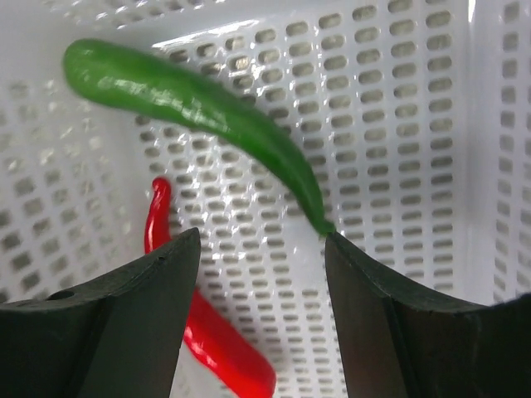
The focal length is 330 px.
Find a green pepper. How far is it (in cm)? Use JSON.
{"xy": [117, 76], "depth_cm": 14.9}
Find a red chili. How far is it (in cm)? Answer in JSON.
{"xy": [212, 340], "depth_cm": 20.1}
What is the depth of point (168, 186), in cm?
19.6
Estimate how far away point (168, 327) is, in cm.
10.6
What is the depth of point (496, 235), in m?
0.16
